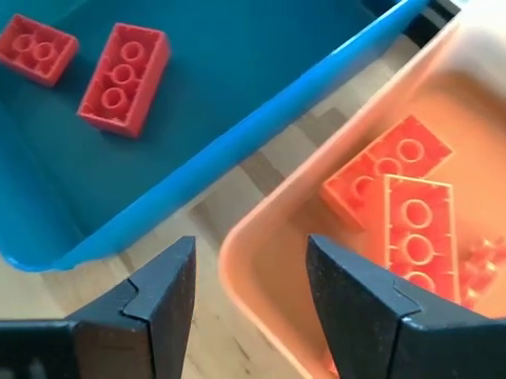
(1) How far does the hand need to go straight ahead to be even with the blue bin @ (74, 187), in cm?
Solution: 10.8 cm
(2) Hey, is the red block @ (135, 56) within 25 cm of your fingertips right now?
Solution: yes
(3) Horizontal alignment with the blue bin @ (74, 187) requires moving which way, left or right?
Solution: left
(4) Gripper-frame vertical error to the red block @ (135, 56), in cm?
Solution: up 6.0 cm
